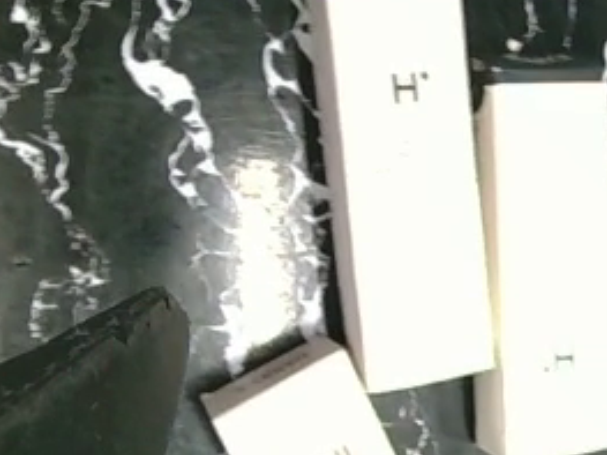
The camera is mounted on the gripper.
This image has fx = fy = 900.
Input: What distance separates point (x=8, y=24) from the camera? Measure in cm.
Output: ~35.6 centimeters
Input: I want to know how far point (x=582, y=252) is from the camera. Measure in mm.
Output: ~382 millimeters
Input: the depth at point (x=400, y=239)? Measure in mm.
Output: ~360 millimeters
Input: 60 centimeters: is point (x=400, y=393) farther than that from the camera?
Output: no
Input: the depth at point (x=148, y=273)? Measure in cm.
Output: ~37.4 centimeters
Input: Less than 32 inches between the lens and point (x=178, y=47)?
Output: yes
